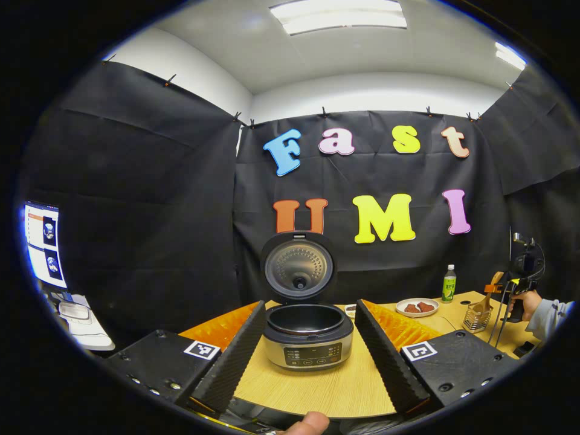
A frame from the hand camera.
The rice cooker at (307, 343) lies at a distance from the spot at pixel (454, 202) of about 1058 mm.
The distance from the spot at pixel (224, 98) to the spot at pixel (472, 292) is 2563 mm.
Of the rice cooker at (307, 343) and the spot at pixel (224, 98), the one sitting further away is the spot at pixel (224, 98).
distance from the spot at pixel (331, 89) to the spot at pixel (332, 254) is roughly 1868 mm
